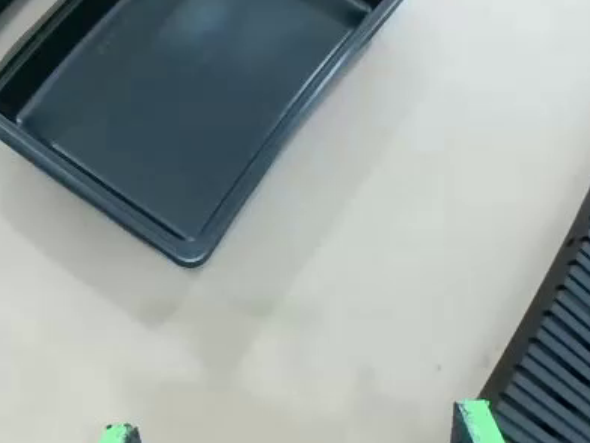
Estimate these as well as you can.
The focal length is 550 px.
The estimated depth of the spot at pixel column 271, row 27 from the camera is 28 centimeters.
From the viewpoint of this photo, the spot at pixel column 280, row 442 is 23 centimeters away.
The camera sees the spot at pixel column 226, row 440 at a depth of 23 centimeters.
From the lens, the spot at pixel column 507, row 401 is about 23 centimeters away.
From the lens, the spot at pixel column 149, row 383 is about 23 centimeters away.
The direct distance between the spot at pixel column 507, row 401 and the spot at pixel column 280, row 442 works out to 11 centimeters.
